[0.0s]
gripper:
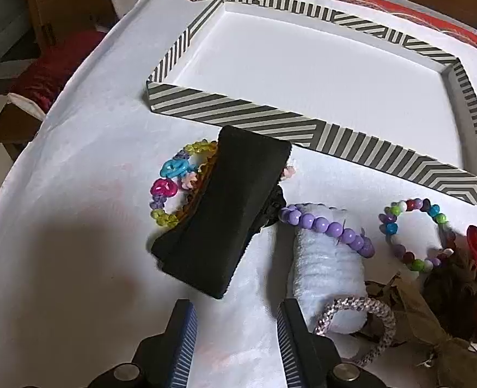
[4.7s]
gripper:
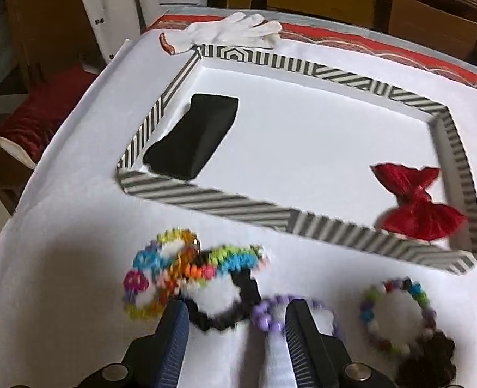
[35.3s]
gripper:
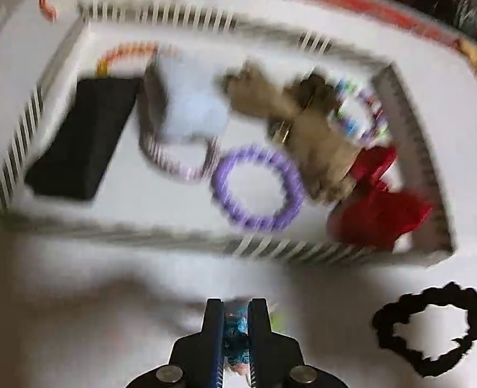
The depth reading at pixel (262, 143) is 0.266 m.
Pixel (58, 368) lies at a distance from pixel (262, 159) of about 0.206 m.
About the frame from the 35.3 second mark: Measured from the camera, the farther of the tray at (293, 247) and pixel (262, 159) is pixel (262, 159).
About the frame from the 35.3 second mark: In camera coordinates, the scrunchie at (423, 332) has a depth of 0.221 m.
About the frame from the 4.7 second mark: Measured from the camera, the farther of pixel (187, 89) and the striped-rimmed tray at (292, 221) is pixel (187, 89).
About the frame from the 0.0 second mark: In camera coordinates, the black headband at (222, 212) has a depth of 0.204 m.
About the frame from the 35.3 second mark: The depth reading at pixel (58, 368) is 0.156 m.
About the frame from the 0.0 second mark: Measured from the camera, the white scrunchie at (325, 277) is 0.183 m away.
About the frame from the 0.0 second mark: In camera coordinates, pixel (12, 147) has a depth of 0.795 m.
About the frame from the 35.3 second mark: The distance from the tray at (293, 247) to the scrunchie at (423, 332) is 0.142 m.
